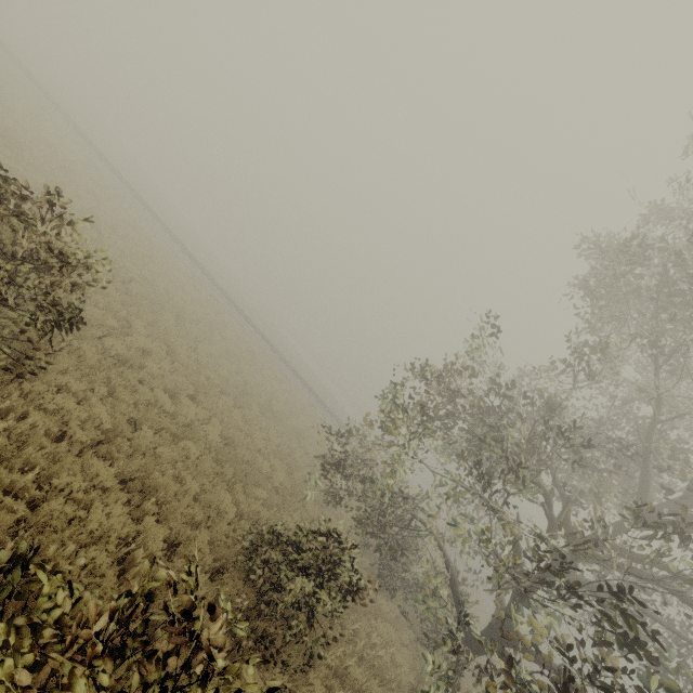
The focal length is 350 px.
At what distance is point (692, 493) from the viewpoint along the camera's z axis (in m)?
9.37

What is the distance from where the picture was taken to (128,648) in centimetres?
278

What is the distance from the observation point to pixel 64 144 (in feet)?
66.4

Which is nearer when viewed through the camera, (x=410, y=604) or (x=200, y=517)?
(x=200, y=517)

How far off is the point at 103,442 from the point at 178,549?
2.90m

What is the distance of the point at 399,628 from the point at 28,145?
25.8m

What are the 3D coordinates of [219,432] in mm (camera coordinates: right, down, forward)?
(-4068, 2752, 11078)

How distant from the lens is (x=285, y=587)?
21.0 ft

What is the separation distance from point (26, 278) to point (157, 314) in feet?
30.5

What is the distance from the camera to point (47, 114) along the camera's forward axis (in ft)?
73.5

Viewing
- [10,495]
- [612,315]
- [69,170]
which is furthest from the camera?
[69,170]

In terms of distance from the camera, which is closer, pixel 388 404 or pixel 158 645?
pixel 158 645

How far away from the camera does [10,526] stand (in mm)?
4949

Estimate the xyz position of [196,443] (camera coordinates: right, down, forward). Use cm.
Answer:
(-424, 274, 979)

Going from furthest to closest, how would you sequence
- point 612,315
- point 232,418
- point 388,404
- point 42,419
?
point 232,418
point 612,315
point 388,404
point 42,419

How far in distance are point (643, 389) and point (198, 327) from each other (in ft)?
59.8

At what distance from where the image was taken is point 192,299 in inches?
861

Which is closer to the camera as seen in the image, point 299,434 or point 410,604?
point 410,604

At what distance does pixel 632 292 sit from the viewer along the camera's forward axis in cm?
945

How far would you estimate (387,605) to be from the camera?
13.7 meters

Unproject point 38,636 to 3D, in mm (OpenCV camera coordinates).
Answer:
(-2348, 2207, 2641)
